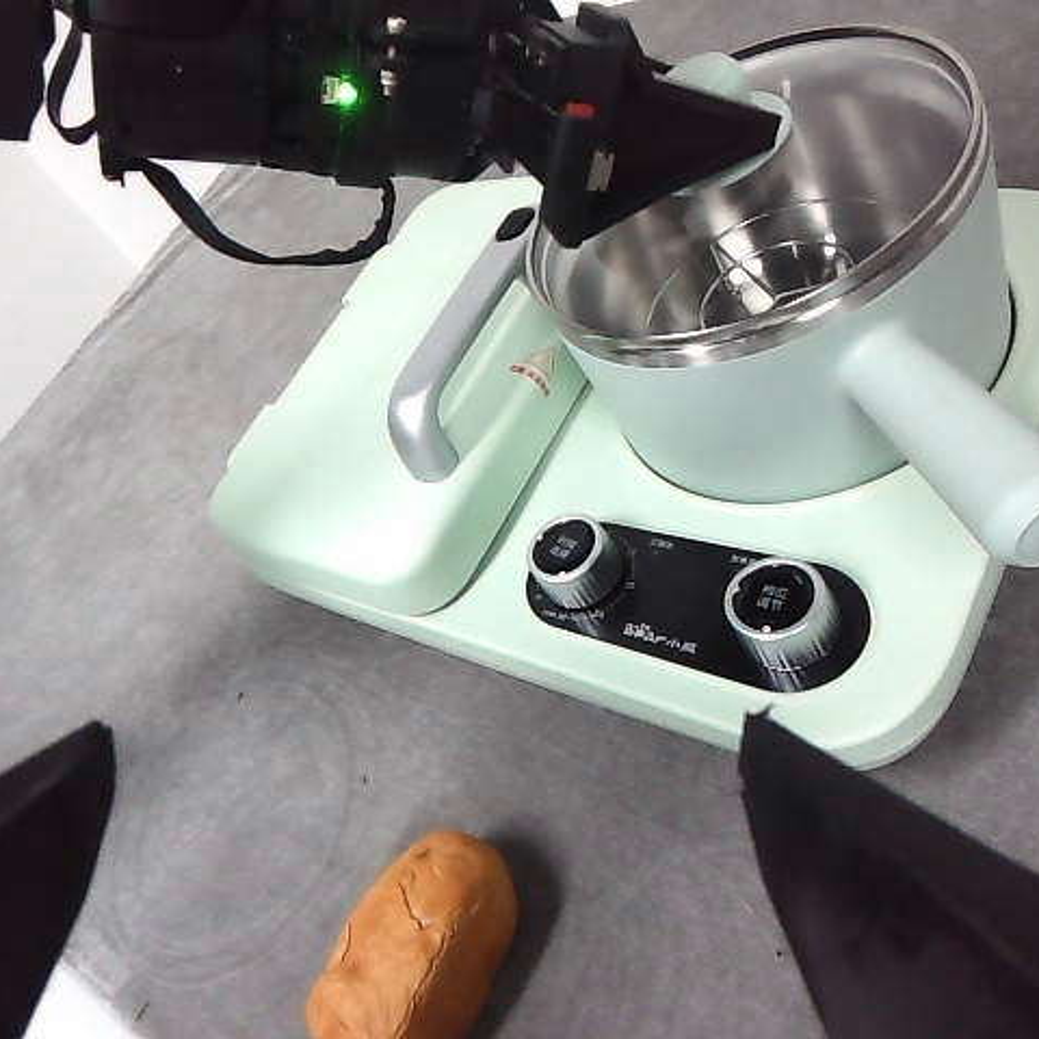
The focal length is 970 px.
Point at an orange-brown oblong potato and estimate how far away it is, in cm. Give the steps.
Location: (425, 940)
Edge pixels: (351, 917), (491, 986)
Size in the image = √((491 − 351)² + (986 − 917)²) = 156 px
Physical size ≈ 5.7 cm
Distance from the camera = focal length × physical size ÷ size in the image = 970 × 5.7 ÷ 156 = 35.4 cm
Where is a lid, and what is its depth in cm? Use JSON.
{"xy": [728, 269], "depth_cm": 39.4}
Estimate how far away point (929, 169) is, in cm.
33.1
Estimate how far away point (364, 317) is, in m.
0.534
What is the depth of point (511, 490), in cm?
42.7
